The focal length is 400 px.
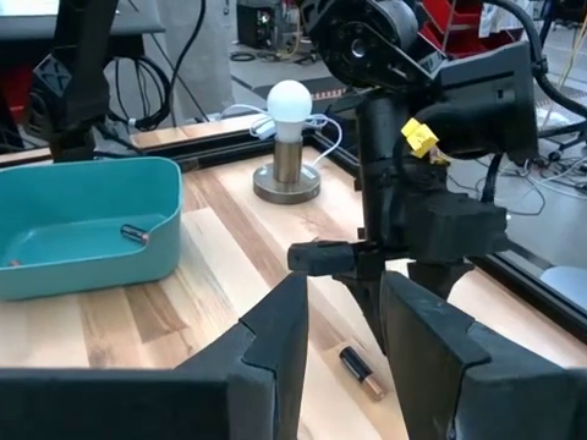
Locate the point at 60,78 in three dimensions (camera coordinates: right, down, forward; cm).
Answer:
(-26.4, -16.0, 45.6)

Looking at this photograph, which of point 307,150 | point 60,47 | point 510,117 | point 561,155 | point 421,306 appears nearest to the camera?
point 421,306

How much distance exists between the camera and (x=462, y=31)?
364.5 centimetres

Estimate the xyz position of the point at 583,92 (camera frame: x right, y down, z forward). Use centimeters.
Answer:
(251.8, -110.8, 335.4)

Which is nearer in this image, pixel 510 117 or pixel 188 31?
pixel 510 117

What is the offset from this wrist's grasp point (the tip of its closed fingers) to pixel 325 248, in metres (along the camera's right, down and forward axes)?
(0.010, 0.001, 0.171)

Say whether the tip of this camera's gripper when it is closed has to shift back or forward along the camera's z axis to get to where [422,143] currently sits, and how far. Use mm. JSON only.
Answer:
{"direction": "forward", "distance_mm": 165}

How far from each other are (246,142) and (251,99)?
283.4cm

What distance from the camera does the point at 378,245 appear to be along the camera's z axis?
0.303m

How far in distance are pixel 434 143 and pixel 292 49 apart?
15.837 feet

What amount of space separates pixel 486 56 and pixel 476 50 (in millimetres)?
4234

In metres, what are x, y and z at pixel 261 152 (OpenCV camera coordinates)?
(-0.053, -0.113, 0.666)

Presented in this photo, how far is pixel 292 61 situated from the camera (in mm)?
4485

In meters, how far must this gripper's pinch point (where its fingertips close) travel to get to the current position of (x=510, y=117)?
0.216

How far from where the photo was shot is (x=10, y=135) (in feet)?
2.692

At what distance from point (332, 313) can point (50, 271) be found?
10.44 inches

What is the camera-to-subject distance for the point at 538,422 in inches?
1.60

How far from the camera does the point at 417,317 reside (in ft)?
0.246

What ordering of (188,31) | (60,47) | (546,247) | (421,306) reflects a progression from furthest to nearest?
(188,31)
(546,247)
(60,47)
(421,306)

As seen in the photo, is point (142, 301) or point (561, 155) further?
point (561, 155)

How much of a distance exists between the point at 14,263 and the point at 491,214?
45.2 centimetres

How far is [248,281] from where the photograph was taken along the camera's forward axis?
423 mm

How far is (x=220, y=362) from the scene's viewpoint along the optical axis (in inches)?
2.39

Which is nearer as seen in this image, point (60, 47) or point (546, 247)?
point (60, 47)

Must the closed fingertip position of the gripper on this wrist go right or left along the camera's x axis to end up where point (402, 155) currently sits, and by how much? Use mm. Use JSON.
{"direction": "right", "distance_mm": 67}

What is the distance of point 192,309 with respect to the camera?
0.388m
